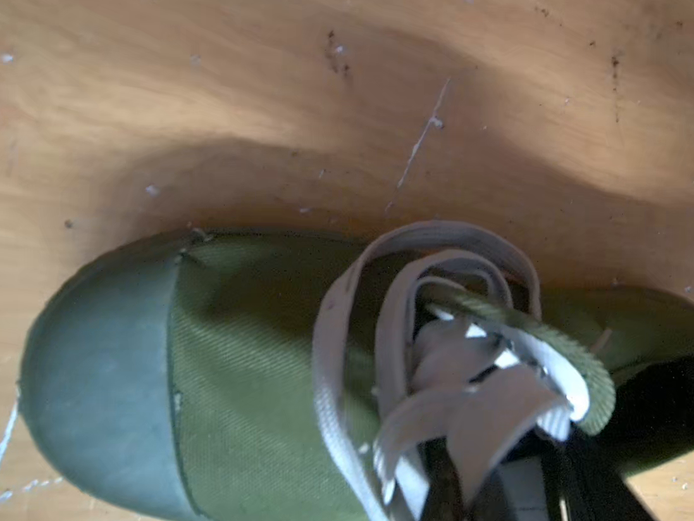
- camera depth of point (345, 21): 15.3 centimeters
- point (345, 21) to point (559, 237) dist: 12.5 centimeters
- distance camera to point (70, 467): 16.4 centimeters
